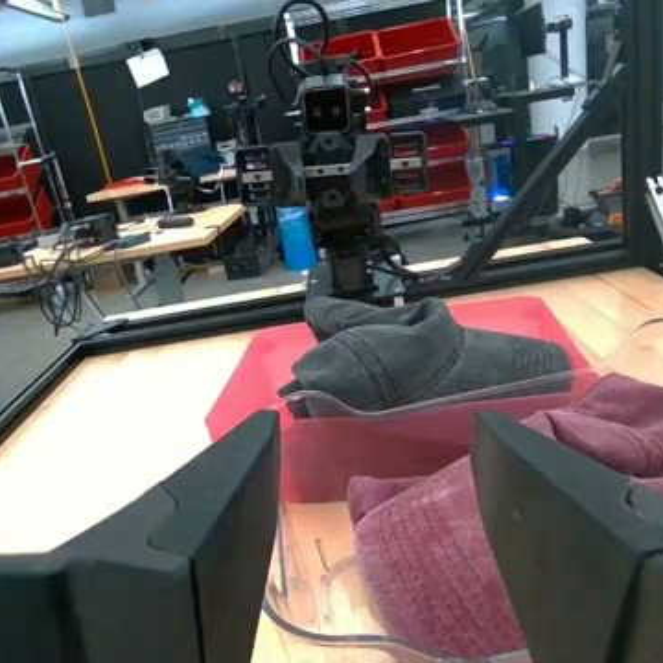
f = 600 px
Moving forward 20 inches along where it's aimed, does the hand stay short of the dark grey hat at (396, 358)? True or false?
false
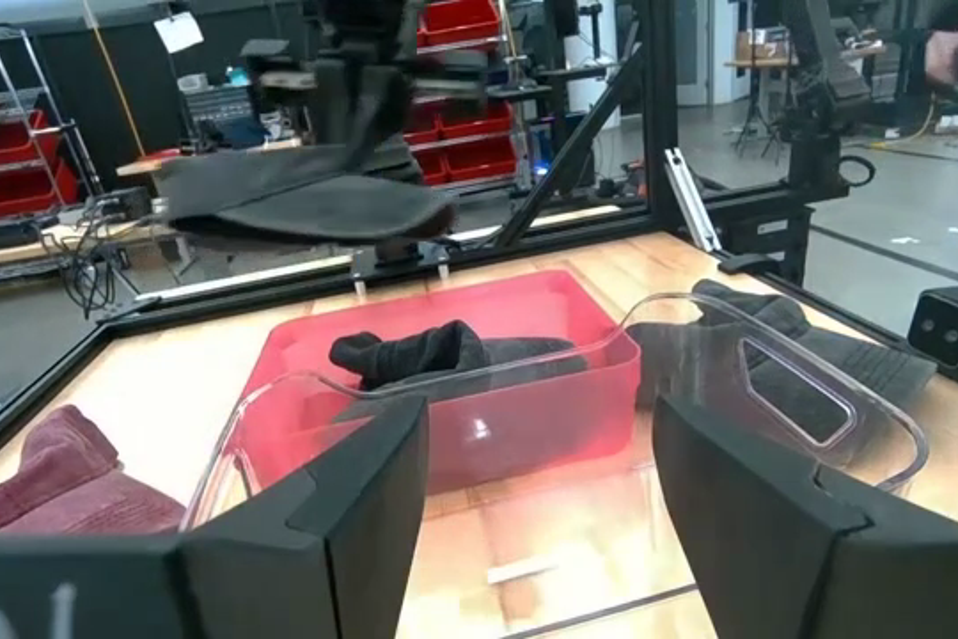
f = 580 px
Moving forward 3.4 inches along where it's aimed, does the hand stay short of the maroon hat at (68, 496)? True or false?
true
